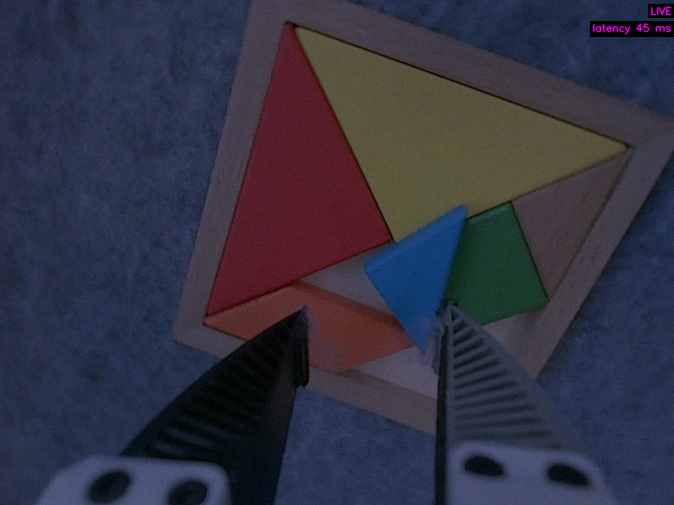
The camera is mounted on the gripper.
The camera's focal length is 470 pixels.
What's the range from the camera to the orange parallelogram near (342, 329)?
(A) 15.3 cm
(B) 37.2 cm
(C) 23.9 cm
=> A
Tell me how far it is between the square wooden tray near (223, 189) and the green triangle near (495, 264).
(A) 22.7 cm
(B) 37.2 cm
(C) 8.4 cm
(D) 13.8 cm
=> C
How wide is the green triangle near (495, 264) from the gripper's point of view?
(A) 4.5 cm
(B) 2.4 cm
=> B
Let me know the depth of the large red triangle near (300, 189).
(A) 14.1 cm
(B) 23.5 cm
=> A
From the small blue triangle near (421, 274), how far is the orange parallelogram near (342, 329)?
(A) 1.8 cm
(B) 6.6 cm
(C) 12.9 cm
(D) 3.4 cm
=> D
